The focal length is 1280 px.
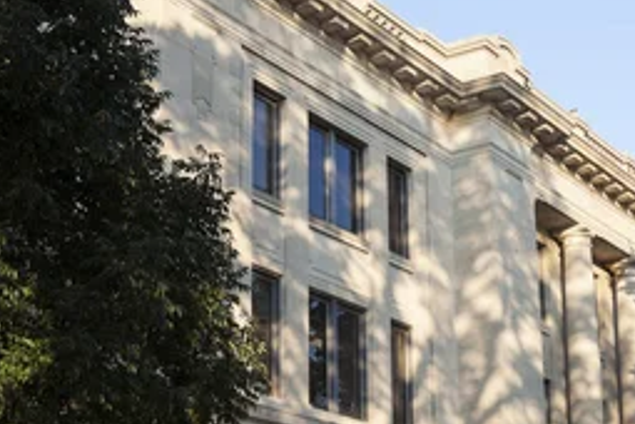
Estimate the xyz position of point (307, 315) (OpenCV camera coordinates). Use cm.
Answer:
(-23, 237, 2921)

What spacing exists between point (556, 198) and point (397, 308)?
887 centimetres

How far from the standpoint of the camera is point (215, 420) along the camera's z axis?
17119 mm

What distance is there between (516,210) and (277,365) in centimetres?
1102

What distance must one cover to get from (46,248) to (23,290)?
1.92 m

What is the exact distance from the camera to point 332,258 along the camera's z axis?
100ft

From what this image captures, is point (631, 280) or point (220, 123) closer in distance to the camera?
point (220, 123)

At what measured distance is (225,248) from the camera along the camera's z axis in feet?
57.0

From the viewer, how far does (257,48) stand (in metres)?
29.2

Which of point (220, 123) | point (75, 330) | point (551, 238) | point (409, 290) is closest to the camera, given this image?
point (75, 330)

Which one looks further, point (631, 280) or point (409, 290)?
point (631, 280)

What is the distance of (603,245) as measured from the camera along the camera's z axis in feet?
140

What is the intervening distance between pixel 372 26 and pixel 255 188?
6199 millimetres

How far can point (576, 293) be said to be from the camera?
39757mm

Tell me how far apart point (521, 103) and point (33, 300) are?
79.1 ft

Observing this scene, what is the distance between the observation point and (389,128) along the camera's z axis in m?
33.7

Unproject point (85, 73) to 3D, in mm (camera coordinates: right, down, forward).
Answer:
(-2779, -1652, 15477)

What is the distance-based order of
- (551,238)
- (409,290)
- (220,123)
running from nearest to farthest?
(220,123), (409,290), (551,238)

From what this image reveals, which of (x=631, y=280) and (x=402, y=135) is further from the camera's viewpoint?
(x=631, y=280)

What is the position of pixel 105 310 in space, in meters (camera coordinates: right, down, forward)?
(-2.32, 1.08, 14.02)

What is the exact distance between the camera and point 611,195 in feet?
143

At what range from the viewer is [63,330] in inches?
545

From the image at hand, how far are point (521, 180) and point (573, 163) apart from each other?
4.62 metres
